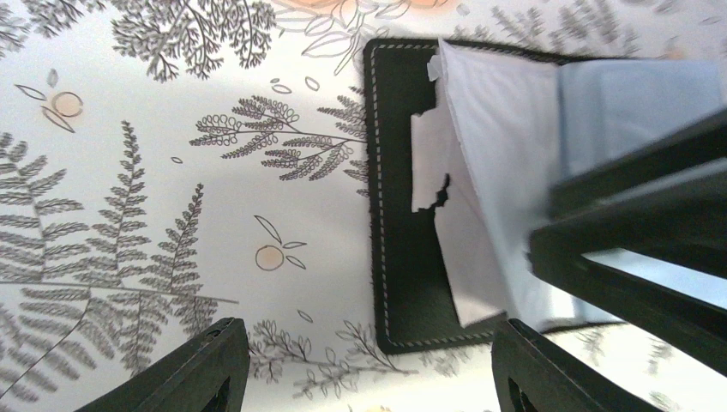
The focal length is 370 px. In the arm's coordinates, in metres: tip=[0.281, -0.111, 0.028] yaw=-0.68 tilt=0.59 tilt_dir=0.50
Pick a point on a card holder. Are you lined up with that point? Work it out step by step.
Card holder: pixel (403, 257)
Spot straight below the gripper: (352, 319)
Error right in the picture ≈ 0.018 m
Error up in the picture ≈ 0.019 m
Picture right, in the arm's axes = (cos(yaw), sin(yaw)) = (cos(-0.68), sin(-0.68)) = (0.778, -0.629)
Picture up, in the arm's axes = (-sin(yaw), cos(yaw)) = (0.629, 0.778)
Move = error right × picture right + error up × picture up = 0.018 × (0.778, -0.629) + 0.019 × (0.629, 0.778) = (0.026, 0.003) m
Goal = tip + move = (0.281, -0.111) + (0.026, 0.003) = (0.307, -0.108) m
Length of the move = √(0.026² + 0.003²) = 0.026 m
Lined up (within 0.02 m)? 0.026 ≥ 0.02, so no
